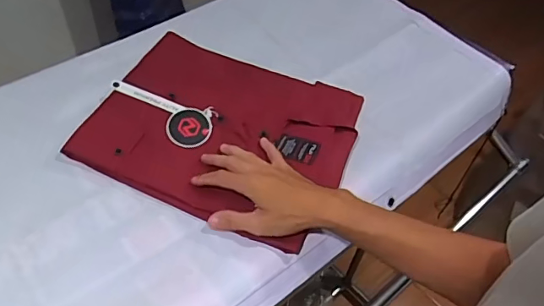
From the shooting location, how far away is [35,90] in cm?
67.5

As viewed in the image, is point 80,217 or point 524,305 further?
point 80,217

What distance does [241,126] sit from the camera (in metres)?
0.65

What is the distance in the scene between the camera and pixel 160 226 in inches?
22.58

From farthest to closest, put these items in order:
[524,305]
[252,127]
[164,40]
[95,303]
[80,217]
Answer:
[164,40]
[252,127]
[80,217]
[95,303]
[524,305]

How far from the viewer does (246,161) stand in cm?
59.5

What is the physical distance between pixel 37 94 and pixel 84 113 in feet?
0.23

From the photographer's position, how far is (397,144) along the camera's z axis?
26.55 inches

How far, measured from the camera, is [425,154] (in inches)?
26.35

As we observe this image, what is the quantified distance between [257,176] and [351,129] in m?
0.17

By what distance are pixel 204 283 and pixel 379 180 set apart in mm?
268

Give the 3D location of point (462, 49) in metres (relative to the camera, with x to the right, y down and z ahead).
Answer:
(0.306, -0.166, 0.771)

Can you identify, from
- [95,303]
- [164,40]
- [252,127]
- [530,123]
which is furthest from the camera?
[530,123]

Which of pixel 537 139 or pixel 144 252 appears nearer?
pixel 144 252

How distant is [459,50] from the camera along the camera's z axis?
76.9 cm

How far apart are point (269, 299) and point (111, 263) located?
0.602 ft

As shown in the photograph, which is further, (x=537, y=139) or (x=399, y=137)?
(x=537, y=139)

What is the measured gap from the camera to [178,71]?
0.70 meters

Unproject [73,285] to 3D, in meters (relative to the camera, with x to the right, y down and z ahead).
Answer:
(-0.215, 0.143, 0.519)

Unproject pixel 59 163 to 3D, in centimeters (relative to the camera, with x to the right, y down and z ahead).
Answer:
(-27.4, 1.4, 61.9)

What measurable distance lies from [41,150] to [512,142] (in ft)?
4.64

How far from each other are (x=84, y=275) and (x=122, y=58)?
1.108 ft

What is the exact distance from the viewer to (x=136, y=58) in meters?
0.73
